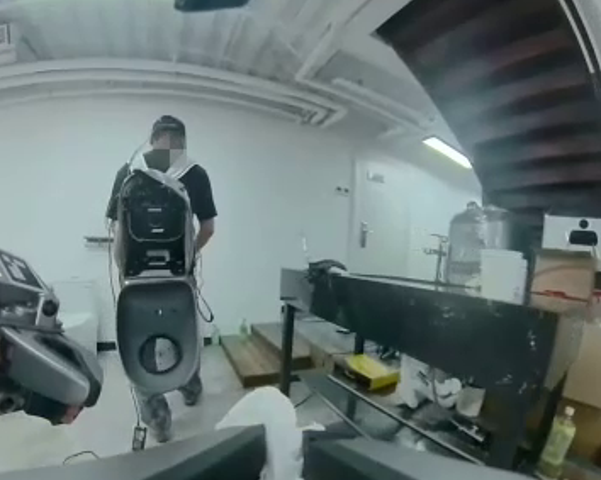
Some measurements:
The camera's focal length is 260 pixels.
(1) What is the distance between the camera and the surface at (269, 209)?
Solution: 2717 millimeters or so.
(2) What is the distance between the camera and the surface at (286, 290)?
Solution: 1060 millimeters or so.
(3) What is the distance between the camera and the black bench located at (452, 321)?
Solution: 406 millimeters or so.
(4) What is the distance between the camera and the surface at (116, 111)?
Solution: 2107 millimeters or so.
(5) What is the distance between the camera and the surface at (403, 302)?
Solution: 512 millimeters or so.
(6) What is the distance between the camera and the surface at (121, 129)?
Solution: 2122 millimeters or so.
